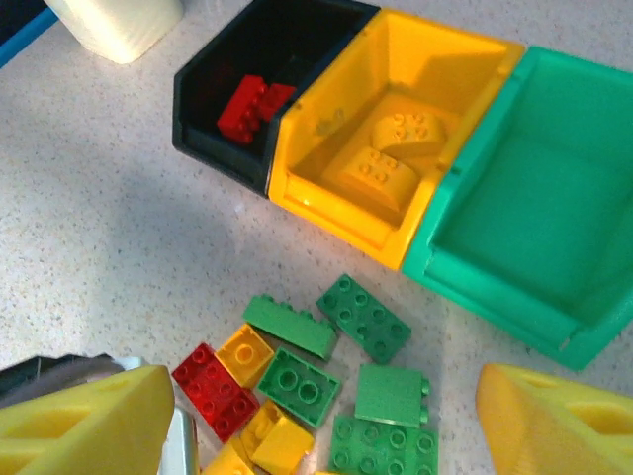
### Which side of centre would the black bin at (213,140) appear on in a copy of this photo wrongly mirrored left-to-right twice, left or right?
left

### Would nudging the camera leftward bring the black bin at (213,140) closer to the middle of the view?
yes

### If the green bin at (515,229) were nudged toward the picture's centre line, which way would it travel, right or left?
left

